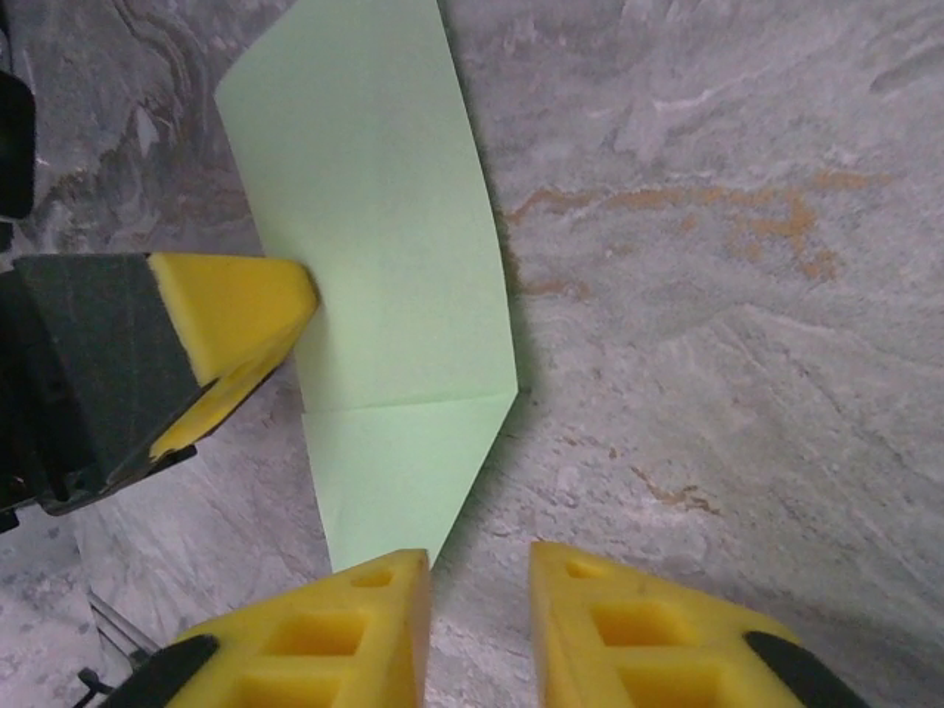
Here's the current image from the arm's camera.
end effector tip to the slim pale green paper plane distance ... 4 inches
